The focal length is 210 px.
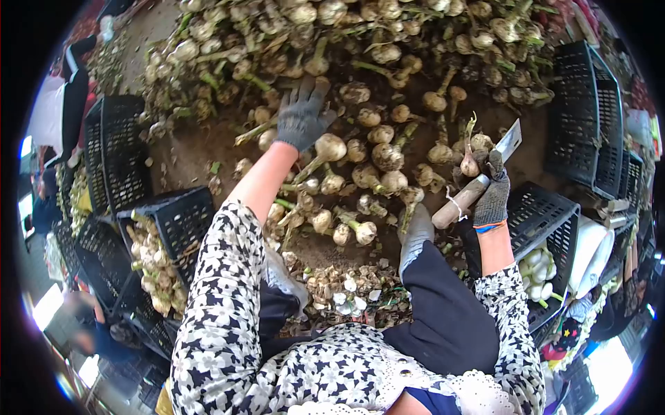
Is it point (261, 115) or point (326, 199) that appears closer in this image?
point (261, 115)

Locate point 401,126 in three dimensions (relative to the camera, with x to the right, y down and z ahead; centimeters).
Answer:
(12.6, -19.4, 46.2)

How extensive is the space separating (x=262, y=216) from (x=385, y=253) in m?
0.41

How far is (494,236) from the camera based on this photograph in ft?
0.93

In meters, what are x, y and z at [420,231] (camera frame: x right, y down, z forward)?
(0.184, 0.056, 0.512)

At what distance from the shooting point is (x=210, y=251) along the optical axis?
19.6cm

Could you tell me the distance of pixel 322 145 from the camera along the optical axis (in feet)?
1.38

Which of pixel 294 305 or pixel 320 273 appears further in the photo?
pixel 320 273

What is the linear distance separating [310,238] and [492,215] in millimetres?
455

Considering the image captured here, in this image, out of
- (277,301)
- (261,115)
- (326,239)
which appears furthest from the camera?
(326,239)

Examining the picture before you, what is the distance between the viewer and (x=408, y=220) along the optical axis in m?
0.49

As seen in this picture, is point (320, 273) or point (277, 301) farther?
point (320, 273)

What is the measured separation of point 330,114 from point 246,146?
28.3cm

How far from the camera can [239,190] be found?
259 millimetres

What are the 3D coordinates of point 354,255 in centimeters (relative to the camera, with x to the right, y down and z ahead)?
(1.9, 13.0, 58.7)

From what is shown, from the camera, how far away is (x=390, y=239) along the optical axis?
1.865ft

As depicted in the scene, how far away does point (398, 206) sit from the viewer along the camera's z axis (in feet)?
1.73

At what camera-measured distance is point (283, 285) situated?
55.0cm

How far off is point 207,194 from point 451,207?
2.091 feet

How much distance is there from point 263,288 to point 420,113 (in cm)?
59.5

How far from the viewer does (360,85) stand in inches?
15.47

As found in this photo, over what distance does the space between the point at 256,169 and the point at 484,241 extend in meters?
0.38

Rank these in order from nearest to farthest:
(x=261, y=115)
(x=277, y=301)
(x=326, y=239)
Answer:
1. (x=261, y=115)
2. (x=277, y=301)
3. (x=326, y=239)
